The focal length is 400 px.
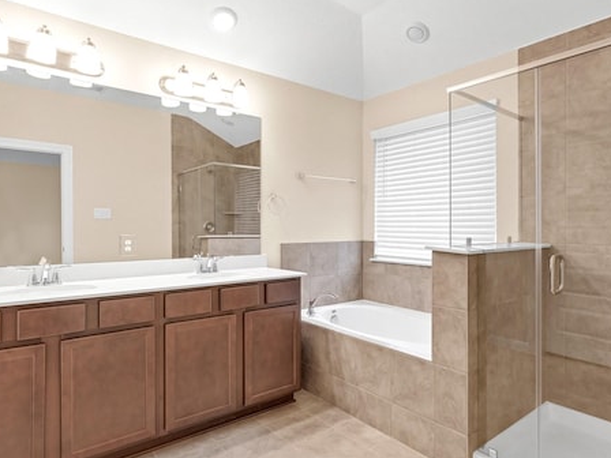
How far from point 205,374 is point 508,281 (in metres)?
1.81

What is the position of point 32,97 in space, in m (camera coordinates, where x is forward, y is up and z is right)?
(2.39, 0.75, -1.55)

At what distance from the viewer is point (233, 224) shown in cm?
314

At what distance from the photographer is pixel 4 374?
1842mm

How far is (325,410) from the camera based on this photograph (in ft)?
8.81

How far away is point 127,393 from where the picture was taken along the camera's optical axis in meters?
2.15

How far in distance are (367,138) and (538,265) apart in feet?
6.96

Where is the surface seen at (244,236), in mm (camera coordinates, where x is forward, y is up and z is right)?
(3193, -60, -467)

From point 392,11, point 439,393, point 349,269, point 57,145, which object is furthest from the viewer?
point 349,269

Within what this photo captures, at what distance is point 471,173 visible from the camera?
9.65ft

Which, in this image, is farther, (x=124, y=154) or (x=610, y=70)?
(x=124, y=154)

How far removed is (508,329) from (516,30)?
6.56 feet

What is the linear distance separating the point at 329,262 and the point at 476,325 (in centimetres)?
182

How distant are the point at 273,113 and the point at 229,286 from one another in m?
1.60

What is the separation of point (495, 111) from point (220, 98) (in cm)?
202

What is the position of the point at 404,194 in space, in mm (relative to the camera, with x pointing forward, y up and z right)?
(3566, 315, 908)

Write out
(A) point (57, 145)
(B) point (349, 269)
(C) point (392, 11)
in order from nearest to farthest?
1. (A) point (57, 145)
2. (C) point (392, 11)
3. (B) point (349, 269)

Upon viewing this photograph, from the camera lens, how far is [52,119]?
2.45 m

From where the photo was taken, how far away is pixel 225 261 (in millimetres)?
3103

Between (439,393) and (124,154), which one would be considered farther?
(124,154)

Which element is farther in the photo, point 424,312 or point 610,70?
point 424,312

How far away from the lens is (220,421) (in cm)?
253

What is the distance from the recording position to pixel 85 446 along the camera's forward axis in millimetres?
2026
